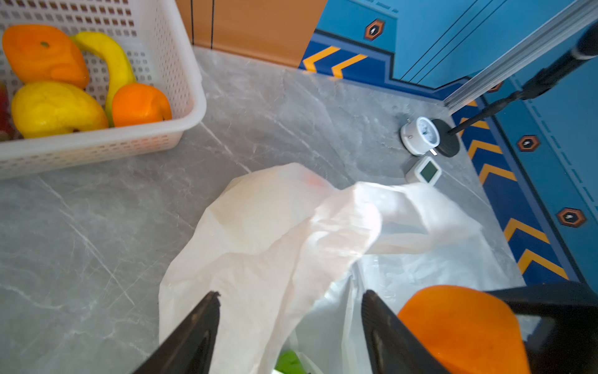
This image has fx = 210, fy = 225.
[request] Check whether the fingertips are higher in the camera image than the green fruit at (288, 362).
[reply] Yes
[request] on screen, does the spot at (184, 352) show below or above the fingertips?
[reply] Below
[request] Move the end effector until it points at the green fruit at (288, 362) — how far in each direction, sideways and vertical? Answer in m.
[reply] Left: 0.002 metres, down: 0.205 metres
